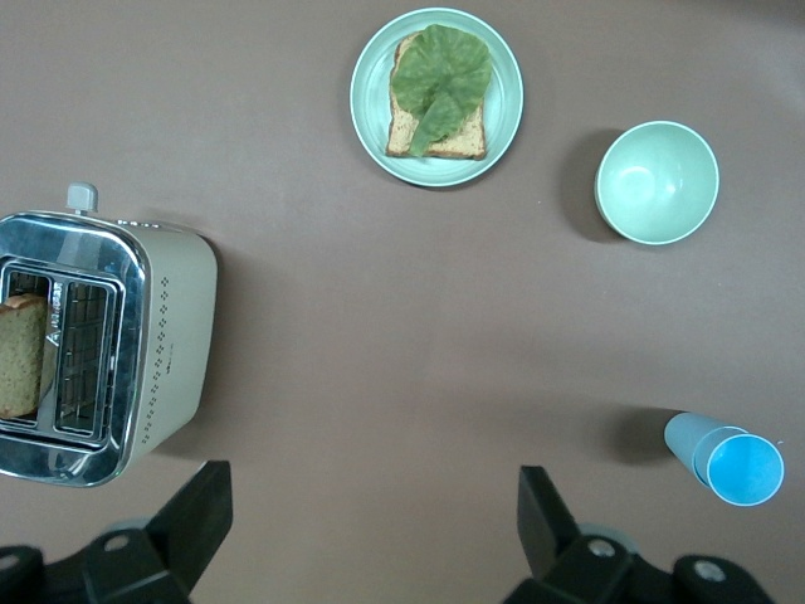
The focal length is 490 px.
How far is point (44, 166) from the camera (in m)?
0.595
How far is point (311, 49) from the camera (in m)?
0.579
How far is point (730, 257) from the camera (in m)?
0.599
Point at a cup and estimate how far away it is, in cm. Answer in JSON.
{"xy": [731, 459], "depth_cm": 54.1}
